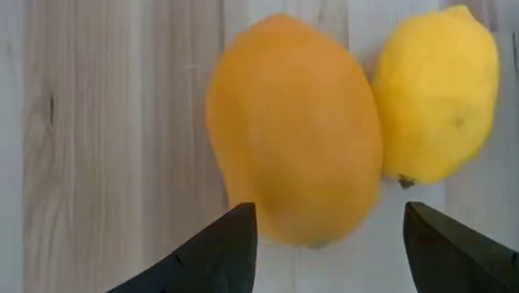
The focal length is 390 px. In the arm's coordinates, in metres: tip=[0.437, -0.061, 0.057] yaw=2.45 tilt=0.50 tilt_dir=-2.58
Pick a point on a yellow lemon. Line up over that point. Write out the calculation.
Yellow lemon: pixel (438, 93)
Going straight down, the gripper lands at: (324, 220)
Offset right in the picture: about 0.039 m
Offset up in the picture: about 0.042 m
Picture right, in the arm's axes = (cos(yaw), sin(yaw)) = (cos(2.45), sin(2.45)) = (-0.770, 0.638)
Picture up, in the arm's axes = (-sin(yaw), cos(yaw)) = (-0.638, -0.770)
Move = offset right * picture right + offset up * picture up = 0.039 * (-0.770, 0.638) + 0.042 * (-0.638, -0.770) = (-0.057, -0.007) m
Goal = tip + move = (0.437, -0.061) + (-0.057, -0.007) = (0.380, -0.068) m
Distance to move = sqrt((-0.057)^2 + (-0.007)^2) = 0.057 m
Lined up already (within 0.02 m)? 0.057 >= 0.02, so no
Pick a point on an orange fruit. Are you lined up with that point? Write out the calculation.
Orange fruit: pixel (295, 127)
Going straight down, the gripper lands at: (324, 220)
Offset right in the picture: about -0.010 m
Offset up in the picture: about 0.027 m
Picture right, in the arm's axes = (cos(yaw), sin(yaw)) = (cos(2.45), sin(2.45)) = (-0.770, 0.638)
Picture up, in the arm's axes = (-sin(yaw), cos(yaw)) = (-0.638, -0.770)
Move = offset right * picture right + offset up * picture up = -0.010 * (-0.770, 0.638) + 0.027 * (-0.638, -0.770) = (-0.010, -0.027) m
Goal = tip + move = (0.437, -0.061) + (-0.010, -0.027) = (0.427, -0.088) m
Distance to move = sqrt((-0.010)^2 + (-0.027)^2) = 0.029 m
Lined up (within 0.02 m)? 0.029 >= 0.02, so no
